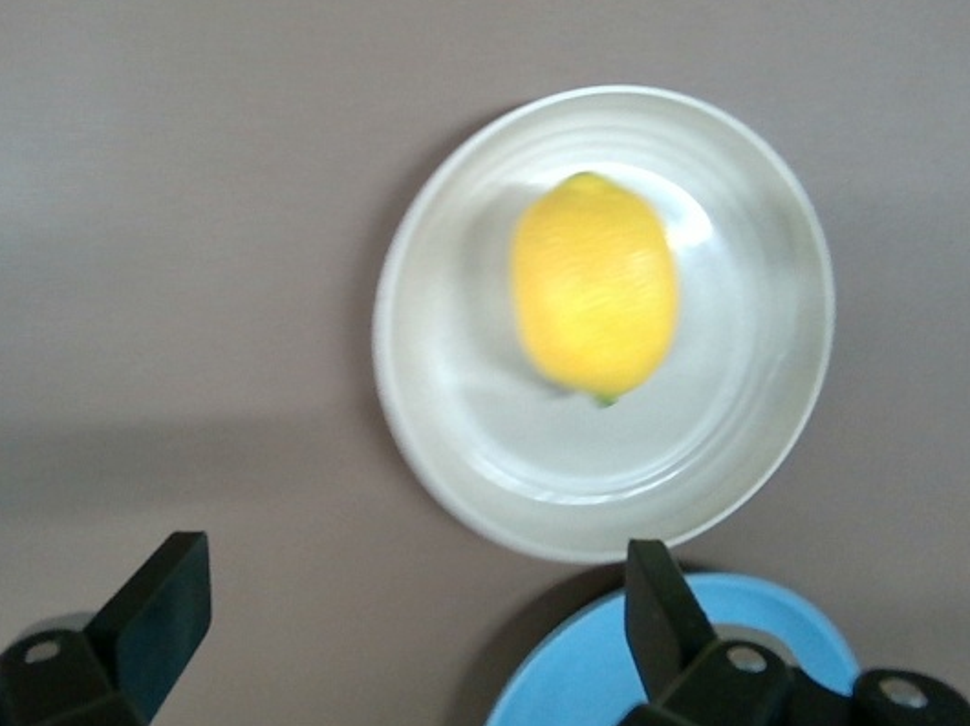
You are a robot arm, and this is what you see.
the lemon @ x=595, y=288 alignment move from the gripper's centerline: 5.6 centimeters right and 6.1 centimeters up
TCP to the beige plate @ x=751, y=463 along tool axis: 15.0 centimeters
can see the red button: NO
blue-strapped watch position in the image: Can't see any blue-strapped watch
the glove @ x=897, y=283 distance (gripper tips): Not in frame
